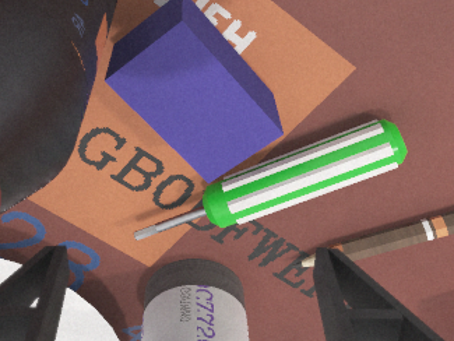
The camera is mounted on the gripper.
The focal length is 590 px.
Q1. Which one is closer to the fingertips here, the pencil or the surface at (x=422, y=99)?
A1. The surface at (x=422, y=99).

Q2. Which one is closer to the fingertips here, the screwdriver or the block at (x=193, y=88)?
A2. The block.

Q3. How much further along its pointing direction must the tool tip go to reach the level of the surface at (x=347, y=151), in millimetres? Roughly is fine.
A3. Approx. 105 mm.

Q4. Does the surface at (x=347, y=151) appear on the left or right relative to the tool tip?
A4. Right.

